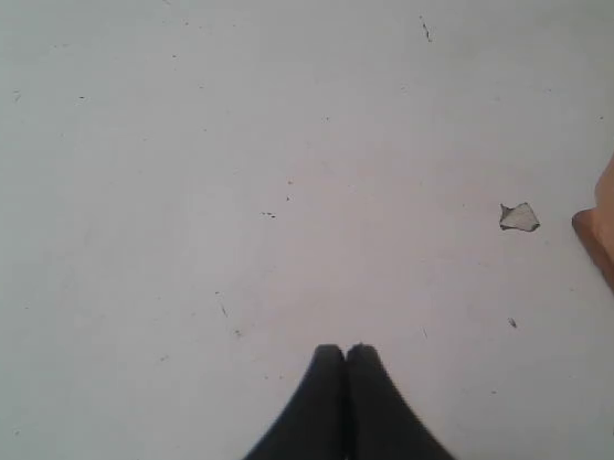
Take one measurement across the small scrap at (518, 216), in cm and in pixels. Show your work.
Physical span ≈ 1.8 cm
Edge pixels: (501, 215), (537, 218)
Apparent span = sqrt((537 - 501)^2 + (218 - 215)^2) = 36 px
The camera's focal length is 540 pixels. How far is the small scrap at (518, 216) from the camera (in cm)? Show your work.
Distance = focal length * physical span / apparent span = 540 * 1.8 / 36 = 27.0 cm
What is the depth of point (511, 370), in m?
0.220
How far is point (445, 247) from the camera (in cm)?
26.8
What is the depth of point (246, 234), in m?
0.286
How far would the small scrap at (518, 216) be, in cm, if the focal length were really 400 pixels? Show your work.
Distance = focal length * physical span / apparent span = 400 * 1.8 / 36 = 20.0 cm
